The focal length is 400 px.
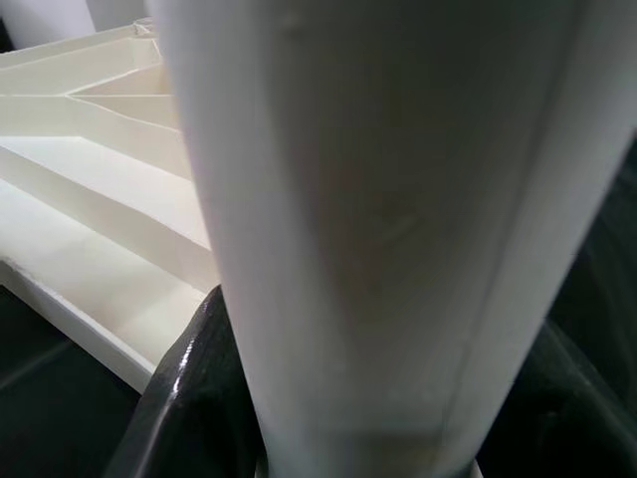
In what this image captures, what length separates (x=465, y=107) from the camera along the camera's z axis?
0.143 ft

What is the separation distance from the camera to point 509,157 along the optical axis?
4.7 cm

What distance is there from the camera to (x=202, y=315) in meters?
0.07

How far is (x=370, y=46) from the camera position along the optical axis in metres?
0.04

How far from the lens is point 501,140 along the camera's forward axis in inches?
1.81

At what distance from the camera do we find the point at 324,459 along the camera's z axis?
0.06 metres

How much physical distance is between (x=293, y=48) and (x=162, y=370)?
48 millimetres

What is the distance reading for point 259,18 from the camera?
0.137 feet

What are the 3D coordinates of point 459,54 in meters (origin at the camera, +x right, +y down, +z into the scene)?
(0.014, -0.019, 0.041)

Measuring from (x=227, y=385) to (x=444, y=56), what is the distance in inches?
1.99

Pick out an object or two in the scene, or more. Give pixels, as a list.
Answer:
- held leg (398,229)

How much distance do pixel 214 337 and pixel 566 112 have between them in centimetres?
5.6

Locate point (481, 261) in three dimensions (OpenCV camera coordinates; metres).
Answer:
(0.022, 0.004, 0.053)

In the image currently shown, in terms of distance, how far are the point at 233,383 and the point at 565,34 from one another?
0.06 m

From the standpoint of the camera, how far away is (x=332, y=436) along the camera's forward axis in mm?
56
